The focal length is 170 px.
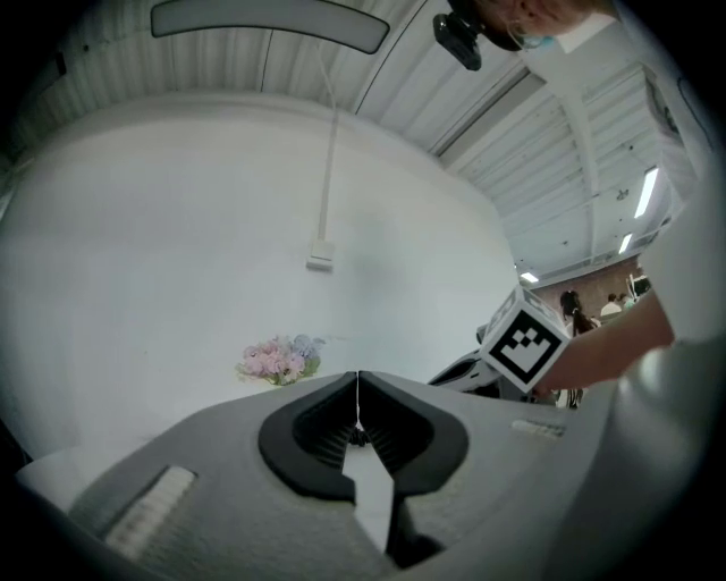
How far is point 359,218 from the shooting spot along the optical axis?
69.9 cm

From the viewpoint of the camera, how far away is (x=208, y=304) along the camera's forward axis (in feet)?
1.294

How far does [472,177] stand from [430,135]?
2.501ft

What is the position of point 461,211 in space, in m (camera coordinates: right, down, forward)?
(0.777, -0.615, 1.174)

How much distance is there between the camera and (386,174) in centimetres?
87.4

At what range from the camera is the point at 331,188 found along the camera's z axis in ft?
2.225

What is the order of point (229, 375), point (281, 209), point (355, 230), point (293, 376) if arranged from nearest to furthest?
point (293, 376) → point (229, 375) → point (281, 209) → point (355, 230)

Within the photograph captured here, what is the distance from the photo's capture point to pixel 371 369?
557 millimetres

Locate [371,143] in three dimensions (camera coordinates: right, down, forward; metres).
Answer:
(0.059, -0.953, 0.917)

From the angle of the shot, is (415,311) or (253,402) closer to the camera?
(253,402)

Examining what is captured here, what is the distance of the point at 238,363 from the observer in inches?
15.55

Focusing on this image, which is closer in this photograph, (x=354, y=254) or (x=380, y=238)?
(x=354, y=254)

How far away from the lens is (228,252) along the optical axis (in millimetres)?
451

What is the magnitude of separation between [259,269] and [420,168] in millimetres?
1275

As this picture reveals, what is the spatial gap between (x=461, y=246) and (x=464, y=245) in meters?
0.056

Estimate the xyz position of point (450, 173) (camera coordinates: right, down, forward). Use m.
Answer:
(0.823, -1.087, 1.312)

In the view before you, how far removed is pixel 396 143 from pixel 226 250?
4.431 feet

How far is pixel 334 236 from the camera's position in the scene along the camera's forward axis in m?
0.624

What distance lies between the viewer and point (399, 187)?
88.9cm

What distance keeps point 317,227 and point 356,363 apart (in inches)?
19.84

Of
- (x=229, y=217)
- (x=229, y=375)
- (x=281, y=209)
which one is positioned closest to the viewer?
(x=229, y=375)

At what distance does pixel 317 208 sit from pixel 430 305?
2.106 feet

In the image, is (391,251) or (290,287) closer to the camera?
(290,287)
